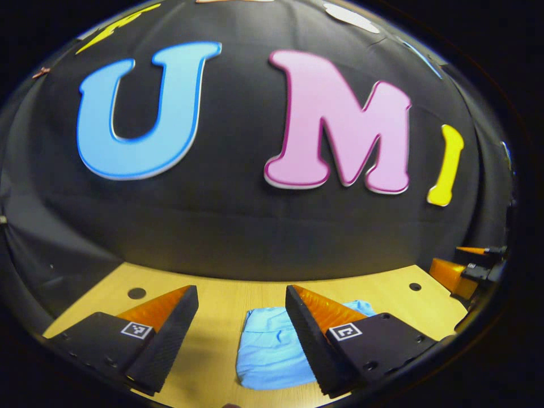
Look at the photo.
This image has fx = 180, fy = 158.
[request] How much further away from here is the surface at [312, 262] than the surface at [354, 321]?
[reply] 33.5 centimeters
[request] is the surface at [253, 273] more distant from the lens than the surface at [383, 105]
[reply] yes
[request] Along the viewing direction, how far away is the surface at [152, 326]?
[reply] 6.1 centimeters
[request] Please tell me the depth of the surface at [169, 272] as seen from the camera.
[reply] 43.9 centimeters
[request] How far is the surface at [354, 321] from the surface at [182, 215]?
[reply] 32.3 centimeters
